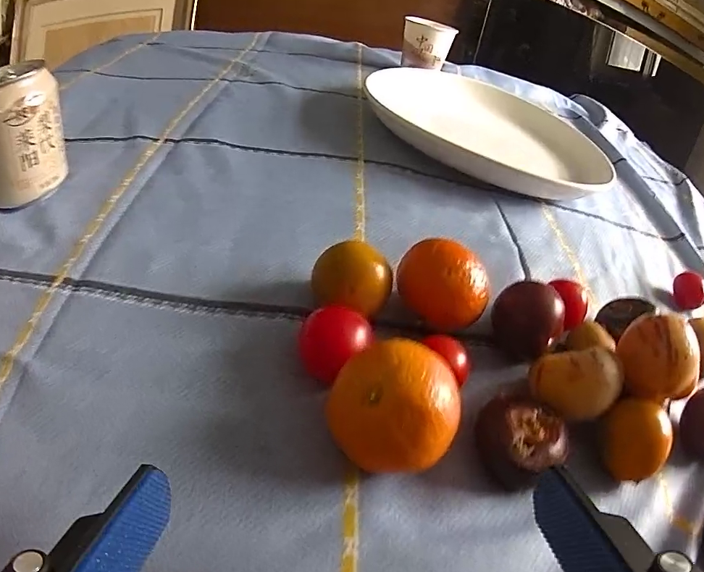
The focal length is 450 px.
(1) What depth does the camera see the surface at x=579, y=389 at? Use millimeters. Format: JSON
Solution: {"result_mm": 167}
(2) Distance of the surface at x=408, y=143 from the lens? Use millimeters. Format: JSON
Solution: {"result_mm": 378}
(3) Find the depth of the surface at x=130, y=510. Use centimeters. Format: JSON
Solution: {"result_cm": 8.0}
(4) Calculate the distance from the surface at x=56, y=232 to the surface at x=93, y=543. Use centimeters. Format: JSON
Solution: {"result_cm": 22.1}
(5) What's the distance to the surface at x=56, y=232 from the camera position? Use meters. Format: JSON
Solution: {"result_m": 0.225}
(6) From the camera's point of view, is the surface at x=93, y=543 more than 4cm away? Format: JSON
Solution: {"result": true}
